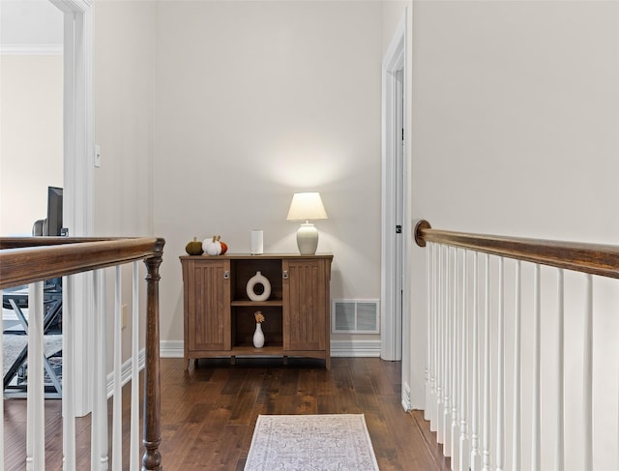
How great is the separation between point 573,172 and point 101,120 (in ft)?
8.90

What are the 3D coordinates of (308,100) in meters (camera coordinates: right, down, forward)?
(-0.01, -1.05, 4.00)

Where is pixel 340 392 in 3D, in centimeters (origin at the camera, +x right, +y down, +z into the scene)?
(19, 95, 313)

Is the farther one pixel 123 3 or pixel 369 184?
pixel 369 184

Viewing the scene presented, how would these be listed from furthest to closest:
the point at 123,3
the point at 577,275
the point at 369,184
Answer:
the point at 369,184 > the point at 123,3 > the point at 577,275

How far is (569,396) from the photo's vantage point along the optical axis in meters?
2.50

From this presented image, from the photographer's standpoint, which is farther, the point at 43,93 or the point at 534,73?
the point at 43,93

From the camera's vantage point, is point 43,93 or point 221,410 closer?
point 221,410

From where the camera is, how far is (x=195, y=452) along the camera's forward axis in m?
2.28

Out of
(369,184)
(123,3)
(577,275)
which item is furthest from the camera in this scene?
(369,184)

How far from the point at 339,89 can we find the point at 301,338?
1.91m

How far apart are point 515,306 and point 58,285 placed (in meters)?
2.55

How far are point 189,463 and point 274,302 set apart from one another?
1.60 meters

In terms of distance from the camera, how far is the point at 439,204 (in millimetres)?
2697

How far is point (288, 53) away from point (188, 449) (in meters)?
2.92

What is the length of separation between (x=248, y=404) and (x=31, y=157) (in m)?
2.56

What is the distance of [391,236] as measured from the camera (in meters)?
3.85

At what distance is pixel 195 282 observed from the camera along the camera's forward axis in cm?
362

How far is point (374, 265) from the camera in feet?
13.1

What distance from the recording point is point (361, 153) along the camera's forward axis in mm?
3992

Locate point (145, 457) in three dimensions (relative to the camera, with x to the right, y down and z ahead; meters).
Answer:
(-0.50, 0.67, 1.56)

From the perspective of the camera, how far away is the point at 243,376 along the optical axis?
347 centimetres

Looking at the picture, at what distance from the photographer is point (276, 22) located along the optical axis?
3.99m
